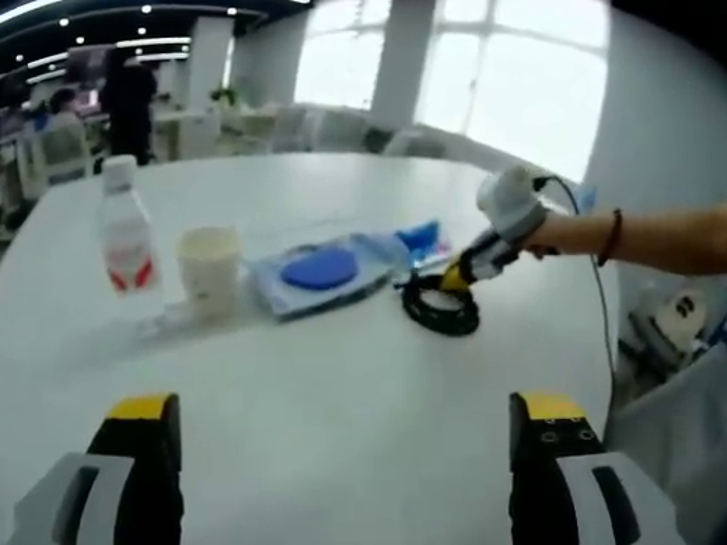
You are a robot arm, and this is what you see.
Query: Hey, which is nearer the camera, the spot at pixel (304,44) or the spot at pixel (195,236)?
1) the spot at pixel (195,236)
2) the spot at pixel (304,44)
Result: 1)
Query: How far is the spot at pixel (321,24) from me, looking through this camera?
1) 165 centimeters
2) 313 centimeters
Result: 2)
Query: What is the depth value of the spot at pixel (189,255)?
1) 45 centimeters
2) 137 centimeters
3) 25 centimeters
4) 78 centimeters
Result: 3)
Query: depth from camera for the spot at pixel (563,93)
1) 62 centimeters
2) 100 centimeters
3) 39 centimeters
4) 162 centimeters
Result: 4)
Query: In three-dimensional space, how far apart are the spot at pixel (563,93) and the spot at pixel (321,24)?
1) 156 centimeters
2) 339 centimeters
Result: 2)
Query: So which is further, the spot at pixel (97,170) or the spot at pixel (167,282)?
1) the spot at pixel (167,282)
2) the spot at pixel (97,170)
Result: 2)
